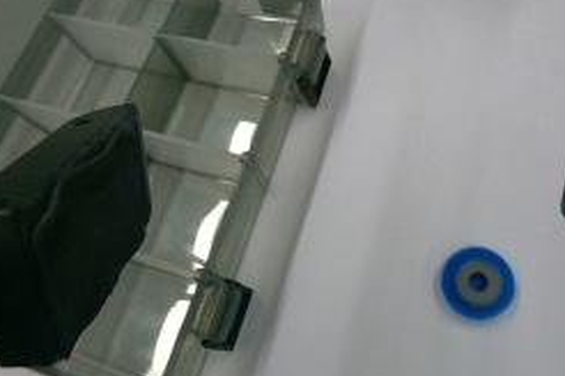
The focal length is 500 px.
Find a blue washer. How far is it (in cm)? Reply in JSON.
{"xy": [476, 283], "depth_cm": 20.5}
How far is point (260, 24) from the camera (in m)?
0.276
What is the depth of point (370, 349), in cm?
20.4
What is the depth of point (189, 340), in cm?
18.2
